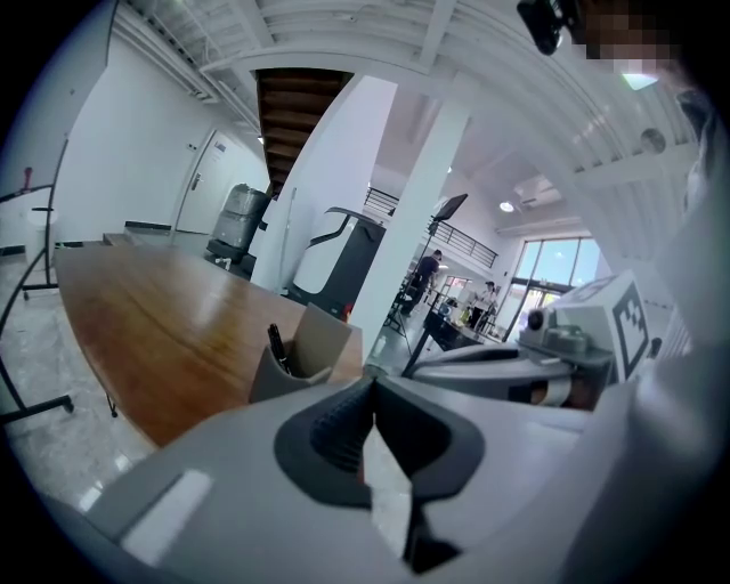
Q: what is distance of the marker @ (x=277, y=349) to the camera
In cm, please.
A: Depth: 21 centimeters.
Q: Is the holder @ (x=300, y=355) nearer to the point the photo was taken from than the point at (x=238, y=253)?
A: Yes.
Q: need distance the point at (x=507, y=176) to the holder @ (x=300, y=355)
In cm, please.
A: Around 697 centimeters.
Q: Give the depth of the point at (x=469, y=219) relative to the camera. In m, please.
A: Approximately 6.22 meters.
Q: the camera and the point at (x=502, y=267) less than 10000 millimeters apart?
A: Yes.
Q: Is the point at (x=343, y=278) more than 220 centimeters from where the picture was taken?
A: No.
